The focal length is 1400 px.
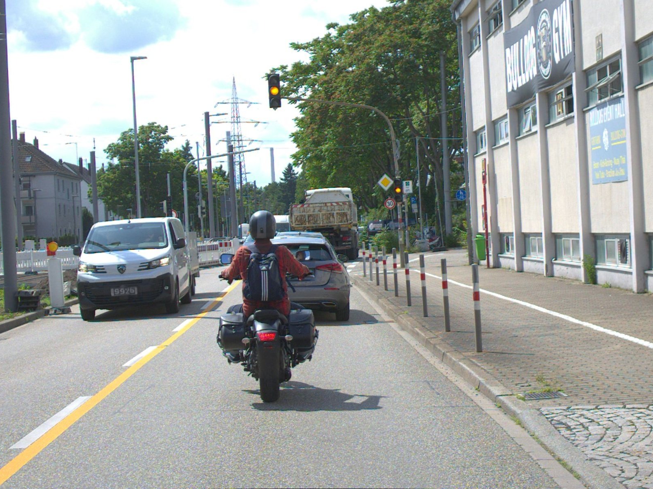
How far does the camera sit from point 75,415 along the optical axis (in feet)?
37.4

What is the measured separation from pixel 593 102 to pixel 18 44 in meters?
12.1

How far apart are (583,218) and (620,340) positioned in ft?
46.0

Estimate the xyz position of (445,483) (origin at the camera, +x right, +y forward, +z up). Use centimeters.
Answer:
(70, 818, -139)

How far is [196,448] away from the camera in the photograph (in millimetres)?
9581

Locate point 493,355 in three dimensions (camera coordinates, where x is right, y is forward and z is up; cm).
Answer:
(180, 1513, -120)

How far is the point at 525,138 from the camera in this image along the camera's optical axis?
36.4 meters

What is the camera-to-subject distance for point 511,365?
46.2ft

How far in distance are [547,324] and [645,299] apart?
4226 millimetres

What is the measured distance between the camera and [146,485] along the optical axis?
824 centimetres

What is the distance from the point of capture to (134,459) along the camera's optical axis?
365 inches

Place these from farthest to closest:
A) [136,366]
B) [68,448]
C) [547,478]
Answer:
[136,366] → [68,448] → [547,478]

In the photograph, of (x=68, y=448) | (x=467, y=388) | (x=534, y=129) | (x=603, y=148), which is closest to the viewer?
(x=68, y=448)

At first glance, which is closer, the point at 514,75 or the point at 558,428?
the point at 558,428

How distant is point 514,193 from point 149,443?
3024 centimetres

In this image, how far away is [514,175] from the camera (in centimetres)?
3912

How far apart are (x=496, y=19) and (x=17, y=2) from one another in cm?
1599

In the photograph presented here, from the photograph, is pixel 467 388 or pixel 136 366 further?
pixel 136 366

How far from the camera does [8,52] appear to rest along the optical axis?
29.6m

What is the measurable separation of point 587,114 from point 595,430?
2341 cm

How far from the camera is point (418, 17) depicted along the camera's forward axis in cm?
7931

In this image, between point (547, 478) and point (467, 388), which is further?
point (467, 388)

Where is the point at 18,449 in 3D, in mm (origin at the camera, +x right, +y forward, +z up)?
(-2137, 9701, -1415)
